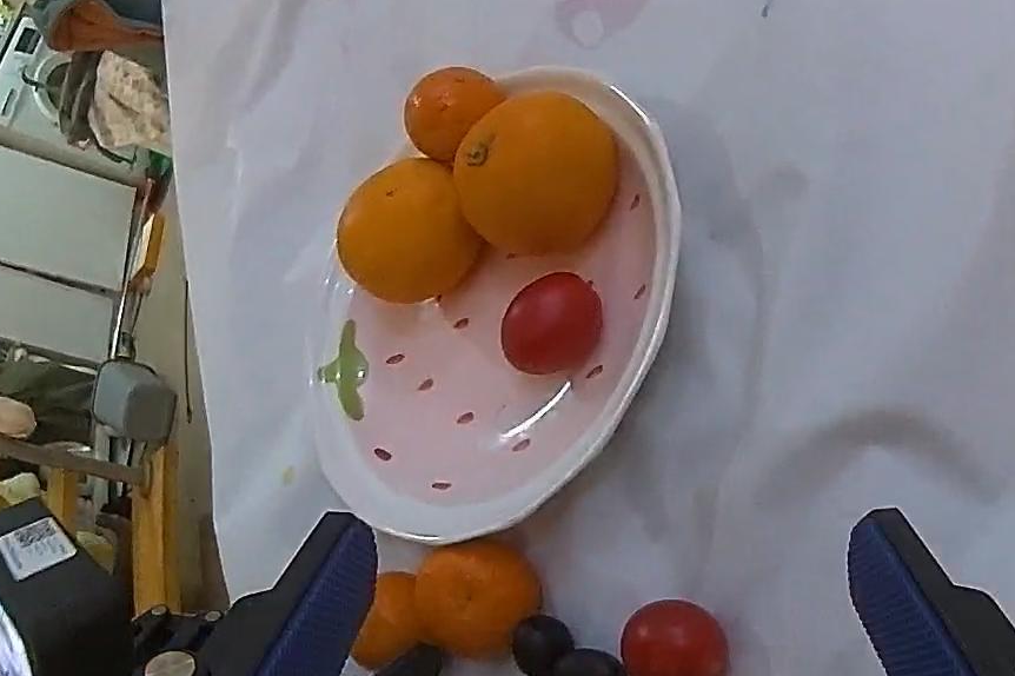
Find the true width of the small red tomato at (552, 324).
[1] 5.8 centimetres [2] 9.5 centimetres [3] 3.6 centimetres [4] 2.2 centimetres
[3] 3.6 centimetres
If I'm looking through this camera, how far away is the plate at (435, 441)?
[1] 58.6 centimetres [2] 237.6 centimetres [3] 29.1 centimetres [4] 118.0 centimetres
[3] 29.1 centimetres
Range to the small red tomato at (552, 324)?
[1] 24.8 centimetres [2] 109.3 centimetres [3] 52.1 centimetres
[1] 24.8 centimetres
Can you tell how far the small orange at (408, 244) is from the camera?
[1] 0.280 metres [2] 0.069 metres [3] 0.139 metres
[1] 0.280 metres
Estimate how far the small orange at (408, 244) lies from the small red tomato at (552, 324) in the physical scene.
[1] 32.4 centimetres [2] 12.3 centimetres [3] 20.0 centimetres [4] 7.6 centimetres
[4] 7.6 centimetres
